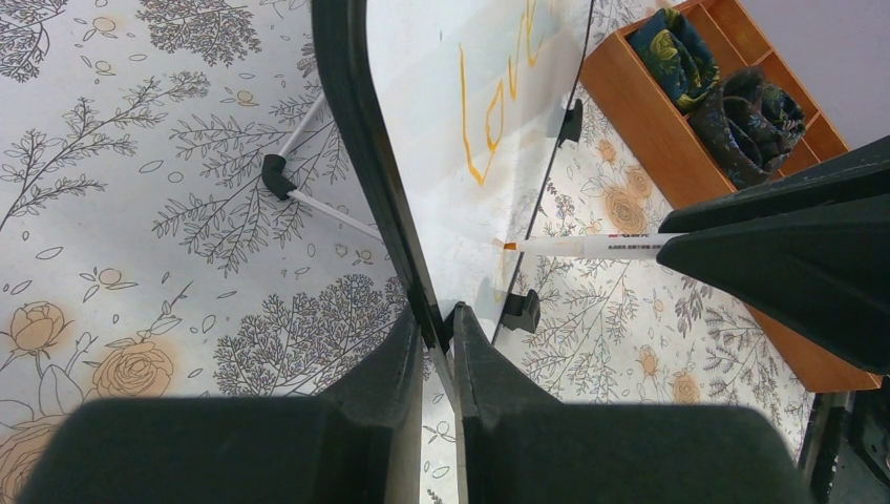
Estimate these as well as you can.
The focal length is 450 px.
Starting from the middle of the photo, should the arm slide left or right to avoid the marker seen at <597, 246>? left
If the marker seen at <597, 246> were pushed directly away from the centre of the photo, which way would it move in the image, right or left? right
